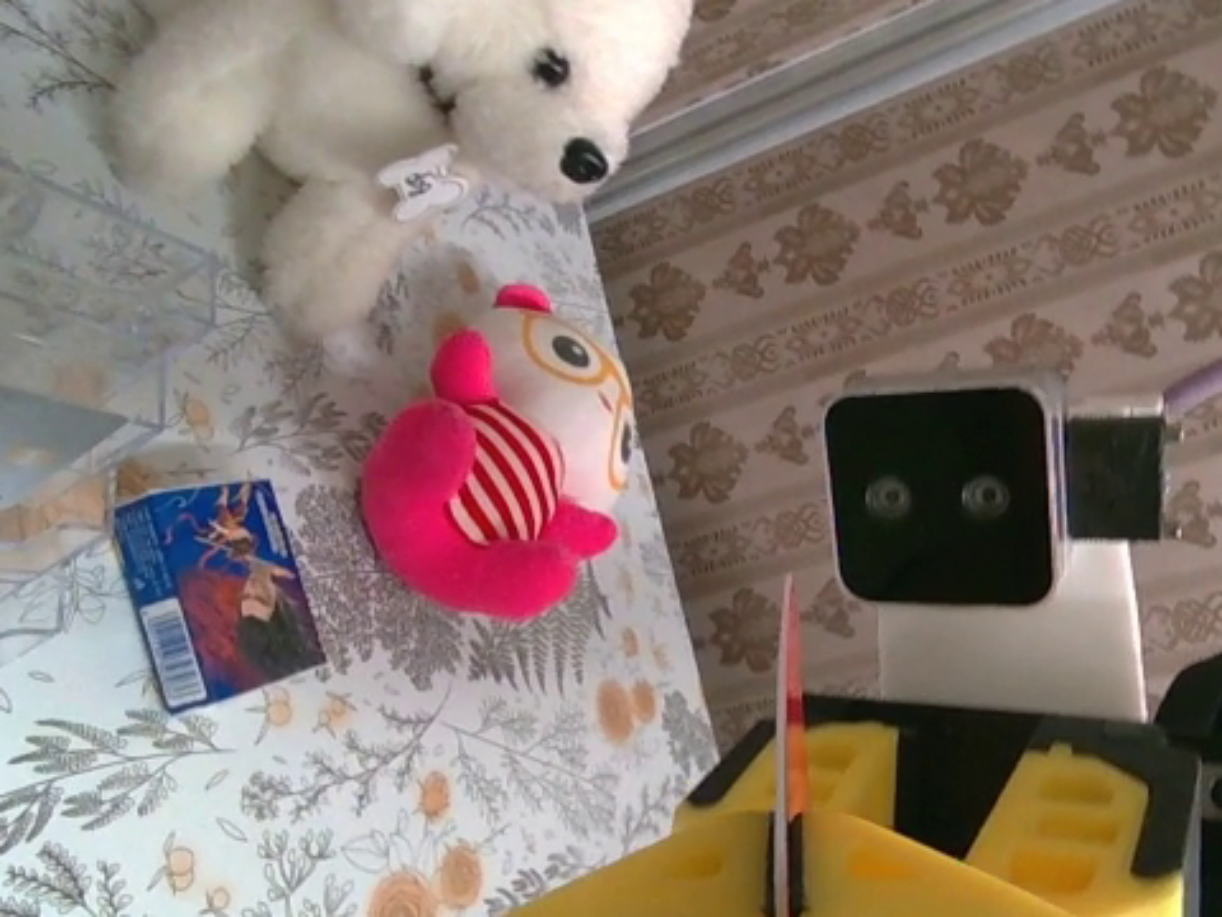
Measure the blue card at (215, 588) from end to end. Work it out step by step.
Real size ~ 7.3 cm
Edges: (187, 487), (245, 691)
Size in the image = sqrt((245 - 187)**2 + (691 - 487)**2) = 212 px
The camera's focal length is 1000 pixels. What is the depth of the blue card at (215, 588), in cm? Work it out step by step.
Distance from the camera = focal length * real size / size in the image = 1000 * 7.3 / 212 = 34.4 cm
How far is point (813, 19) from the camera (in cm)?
71.6
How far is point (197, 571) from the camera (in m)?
0.334
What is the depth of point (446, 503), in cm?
43.6
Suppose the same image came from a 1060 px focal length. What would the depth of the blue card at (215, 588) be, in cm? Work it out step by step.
Distance from the camera = focal length * real size / size in the image = 1060 * 7.3 / 212 = 36.5 cm
